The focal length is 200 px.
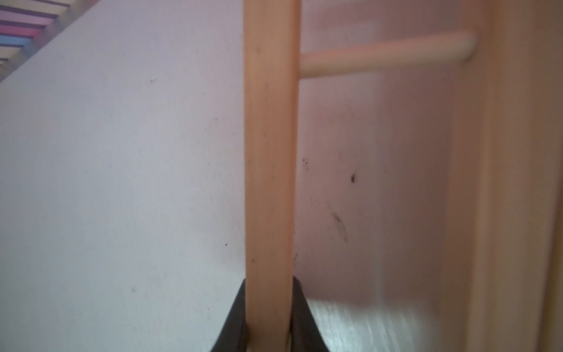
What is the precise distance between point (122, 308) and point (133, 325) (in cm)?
1.5

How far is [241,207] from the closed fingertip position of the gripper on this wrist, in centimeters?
4.1

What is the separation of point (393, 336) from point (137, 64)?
20.1 cm

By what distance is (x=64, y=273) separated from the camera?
165 millimetres

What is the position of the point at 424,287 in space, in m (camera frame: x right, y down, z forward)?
(0.064, 0.044, 0.083)

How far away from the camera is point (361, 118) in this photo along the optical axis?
0.09 metres

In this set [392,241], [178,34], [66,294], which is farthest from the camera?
[66,294]

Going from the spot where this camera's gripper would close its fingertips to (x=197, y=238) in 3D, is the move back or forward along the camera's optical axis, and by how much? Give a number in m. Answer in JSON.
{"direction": "forward", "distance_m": 0.025}

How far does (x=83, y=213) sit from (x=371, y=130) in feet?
0.68

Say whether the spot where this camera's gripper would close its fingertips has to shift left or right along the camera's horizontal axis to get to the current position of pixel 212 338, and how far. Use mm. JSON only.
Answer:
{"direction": "left", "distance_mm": 37}

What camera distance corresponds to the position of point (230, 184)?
4.37 inches

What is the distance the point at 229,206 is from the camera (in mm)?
112

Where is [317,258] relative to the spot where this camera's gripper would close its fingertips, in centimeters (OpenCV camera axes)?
(2.2, -1.2, 0.2)

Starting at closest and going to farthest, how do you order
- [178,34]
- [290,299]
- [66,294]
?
[290,299], [178,34], [66,294]

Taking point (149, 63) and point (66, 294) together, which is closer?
point (149, 63)

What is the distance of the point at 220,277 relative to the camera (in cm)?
11.6

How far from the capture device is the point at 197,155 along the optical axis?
11.7 cm

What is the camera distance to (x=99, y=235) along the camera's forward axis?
14.9 centimetres

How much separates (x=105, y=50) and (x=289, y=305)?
0.619ft

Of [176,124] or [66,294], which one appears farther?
[66,294]

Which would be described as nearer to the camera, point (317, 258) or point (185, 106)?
point (317, 258)

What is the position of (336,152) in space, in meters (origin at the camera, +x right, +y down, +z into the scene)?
(0.030, -0.010, 0.091)

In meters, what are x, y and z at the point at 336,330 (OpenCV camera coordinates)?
(0.032, 0.070, 0.096)

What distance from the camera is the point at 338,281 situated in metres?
0.10

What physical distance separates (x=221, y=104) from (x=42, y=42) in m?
0.19

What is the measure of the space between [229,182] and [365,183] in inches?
2.75

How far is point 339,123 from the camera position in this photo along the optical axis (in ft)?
0.29
